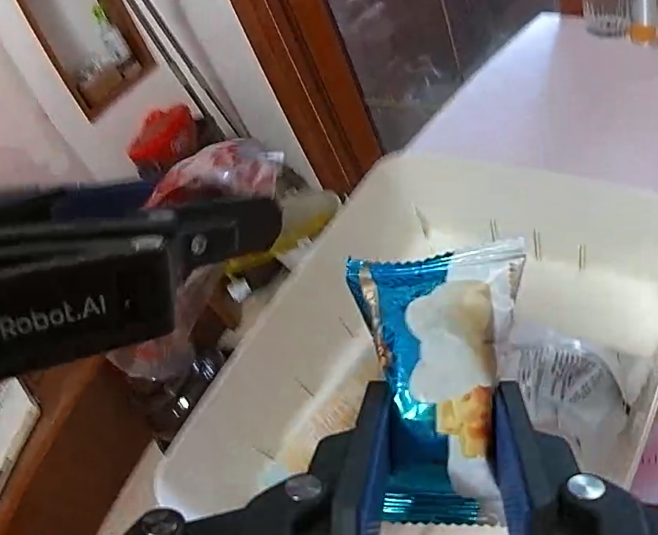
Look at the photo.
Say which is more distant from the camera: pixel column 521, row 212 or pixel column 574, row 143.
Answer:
Pixel column 574, row 143, by depth.
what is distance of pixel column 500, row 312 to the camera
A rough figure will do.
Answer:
The depth is 113mm.
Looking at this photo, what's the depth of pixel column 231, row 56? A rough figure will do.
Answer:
I'd estimate 1256mm.
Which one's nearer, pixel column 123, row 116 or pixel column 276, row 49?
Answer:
The nearer one is pixel column 276, row 49.
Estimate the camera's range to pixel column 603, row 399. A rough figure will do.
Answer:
About 229mm from the camera.
